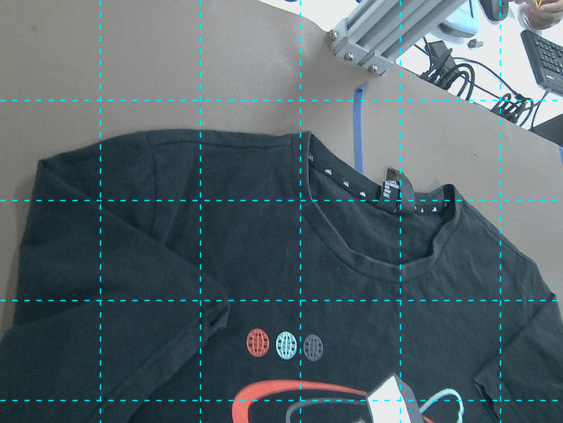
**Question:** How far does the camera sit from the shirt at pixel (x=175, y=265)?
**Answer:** Approx. 25.7 centimeters.

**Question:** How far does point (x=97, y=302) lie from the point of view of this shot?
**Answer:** Approx. 22.7 centimeters.

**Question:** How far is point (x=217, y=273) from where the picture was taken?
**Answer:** Approx. 28.5 centimeters.

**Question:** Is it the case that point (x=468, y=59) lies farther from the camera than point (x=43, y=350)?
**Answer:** Yes.

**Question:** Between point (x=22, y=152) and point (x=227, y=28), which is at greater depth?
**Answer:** Point (x=227, y=28).

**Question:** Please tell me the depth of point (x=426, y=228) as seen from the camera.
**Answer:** Approx. 40.7 centimeters.

